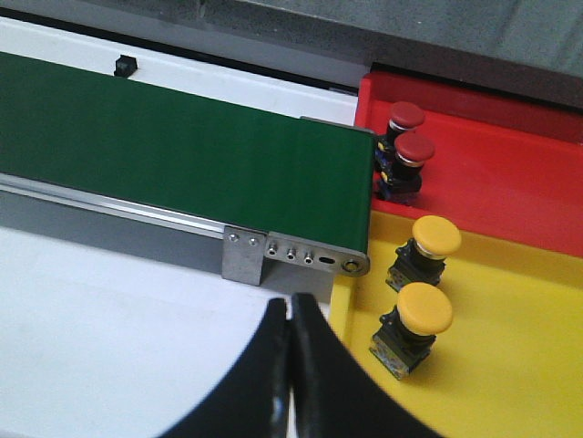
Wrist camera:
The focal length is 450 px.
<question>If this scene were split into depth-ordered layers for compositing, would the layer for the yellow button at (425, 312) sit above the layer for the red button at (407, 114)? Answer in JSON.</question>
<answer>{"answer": "yes"}</answer>
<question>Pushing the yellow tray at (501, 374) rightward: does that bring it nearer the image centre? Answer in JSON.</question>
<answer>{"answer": "no"}</answer>
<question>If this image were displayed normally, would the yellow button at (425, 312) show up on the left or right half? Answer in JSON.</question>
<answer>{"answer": "right"}</answer>
